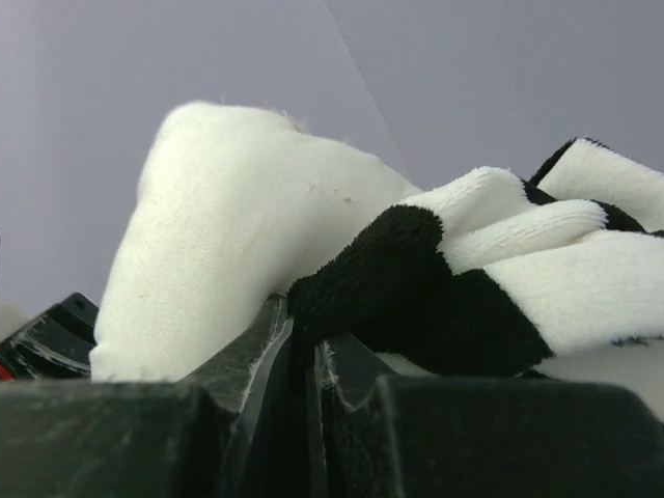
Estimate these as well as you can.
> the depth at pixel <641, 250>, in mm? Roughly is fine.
109
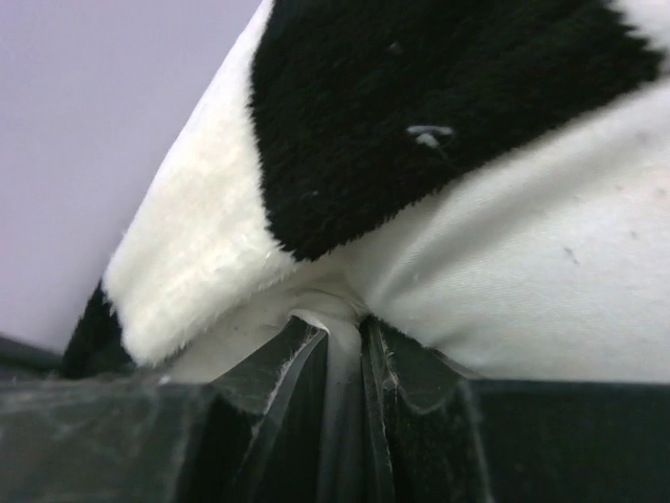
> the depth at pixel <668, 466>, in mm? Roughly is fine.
29
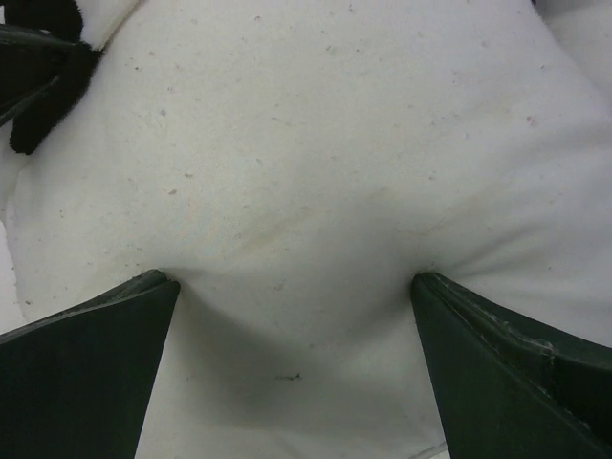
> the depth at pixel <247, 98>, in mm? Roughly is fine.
140
